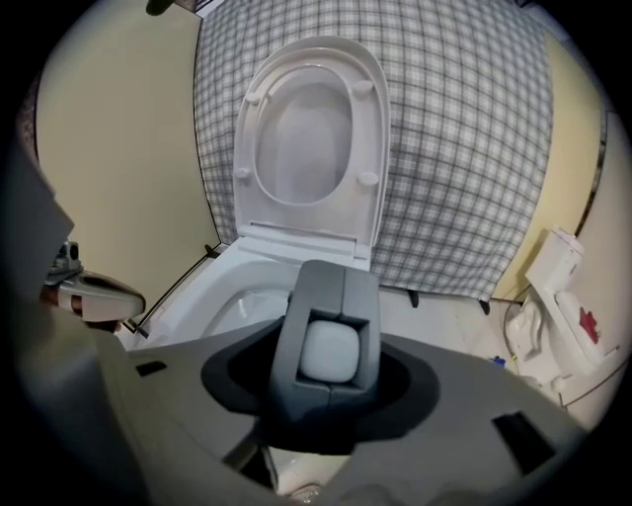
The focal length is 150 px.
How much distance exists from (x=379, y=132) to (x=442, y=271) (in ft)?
2.395

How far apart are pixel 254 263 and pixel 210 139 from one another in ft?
2.833

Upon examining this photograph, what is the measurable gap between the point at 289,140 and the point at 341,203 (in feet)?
0.708

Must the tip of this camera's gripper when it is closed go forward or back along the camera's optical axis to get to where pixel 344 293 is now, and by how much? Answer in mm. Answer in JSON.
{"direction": "back", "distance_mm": 40}

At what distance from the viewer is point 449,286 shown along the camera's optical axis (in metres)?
0.648

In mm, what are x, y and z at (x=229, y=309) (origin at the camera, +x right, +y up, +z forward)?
(-228, -156, 348)

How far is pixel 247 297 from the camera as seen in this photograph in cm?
39.2

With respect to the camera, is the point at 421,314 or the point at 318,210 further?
the point at 421,314

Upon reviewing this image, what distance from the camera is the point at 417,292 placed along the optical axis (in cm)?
74.3

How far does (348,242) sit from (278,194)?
0.231 meters

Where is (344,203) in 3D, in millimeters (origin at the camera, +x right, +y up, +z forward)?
(61, 104, 313)

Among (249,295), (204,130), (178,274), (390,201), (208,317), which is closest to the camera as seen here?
(208,317)

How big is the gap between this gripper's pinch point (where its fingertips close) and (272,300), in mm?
352

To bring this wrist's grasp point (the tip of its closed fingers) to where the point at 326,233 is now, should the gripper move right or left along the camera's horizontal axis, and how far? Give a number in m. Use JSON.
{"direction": "right", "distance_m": 0.033}

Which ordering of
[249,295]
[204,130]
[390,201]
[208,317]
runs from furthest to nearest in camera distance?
[204,130] > [390,201] > [249,295] > [208,317]

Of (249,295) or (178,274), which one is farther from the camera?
(178,274)

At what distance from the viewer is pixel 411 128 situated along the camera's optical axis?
0.370 meters

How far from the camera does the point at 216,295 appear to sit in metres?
0.293

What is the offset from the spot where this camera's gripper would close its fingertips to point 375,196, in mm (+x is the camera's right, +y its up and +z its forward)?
(131, 166, 180)

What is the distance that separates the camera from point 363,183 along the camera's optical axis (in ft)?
0.903

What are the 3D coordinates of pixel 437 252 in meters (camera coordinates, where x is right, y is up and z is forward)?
(0.567, -0.007, 0.580)

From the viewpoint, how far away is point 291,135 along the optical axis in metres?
0.322

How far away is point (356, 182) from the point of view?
285 mm

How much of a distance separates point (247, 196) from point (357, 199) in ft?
0.934

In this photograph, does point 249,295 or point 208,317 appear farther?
point 249,295

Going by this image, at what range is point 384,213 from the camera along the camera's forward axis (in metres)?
0.572

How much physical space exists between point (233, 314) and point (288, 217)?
0.298 m
